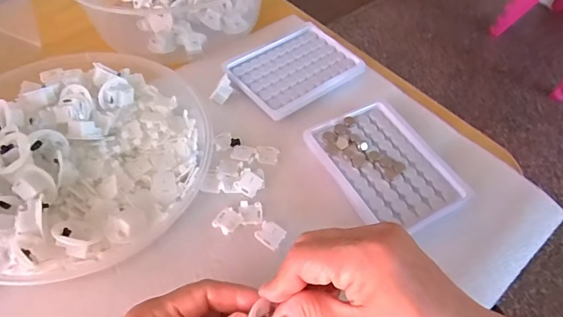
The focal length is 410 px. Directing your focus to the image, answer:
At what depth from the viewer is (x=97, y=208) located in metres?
0.314

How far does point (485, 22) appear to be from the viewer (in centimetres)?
183.2

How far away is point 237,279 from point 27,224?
0.154 meters

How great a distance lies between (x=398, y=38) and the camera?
1.751m

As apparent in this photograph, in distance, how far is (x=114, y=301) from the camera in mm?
300

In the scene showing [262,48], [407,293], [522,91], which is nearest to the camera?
[407,293]

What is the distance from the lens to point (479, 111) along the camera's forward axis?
148.2cm

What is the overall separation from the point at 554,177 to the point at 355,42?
88.8cm

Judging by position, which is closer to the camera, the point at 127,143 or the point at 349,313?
the point at 349,313

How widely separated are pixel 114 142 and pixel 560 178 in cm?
141.9

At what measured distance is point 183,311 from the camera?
0.236 m

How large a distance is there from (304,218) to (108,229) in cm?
15.5

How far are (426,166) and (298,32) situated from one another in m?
0.224

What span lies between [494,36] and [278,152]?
175.1 centimetres

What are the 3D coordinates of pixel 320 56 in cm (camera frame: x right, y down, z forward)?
(4.4, -11.5, 45.9)

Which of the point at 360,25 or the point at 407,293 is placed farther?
the point at 360,25

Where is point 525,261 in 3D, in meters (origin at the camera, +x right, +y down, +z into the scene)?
(0.204, 0.086, 0.339)

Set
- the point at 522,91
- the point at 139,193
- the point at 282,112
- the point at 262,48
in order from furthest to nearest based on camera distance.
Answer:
the point at 522,91, the point at 262,48, the point at 282,112, the point at 139,193

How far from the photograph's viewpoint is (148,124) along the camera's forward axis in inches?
14.39

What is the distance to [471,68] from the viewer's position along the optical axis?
1.637m

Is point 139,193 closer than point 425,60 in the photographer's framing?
Yes

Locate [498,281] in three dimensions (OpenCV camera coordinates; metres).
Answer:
(0.175, 0.099, 0.327)

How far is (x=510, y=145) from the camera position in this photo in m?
1.376
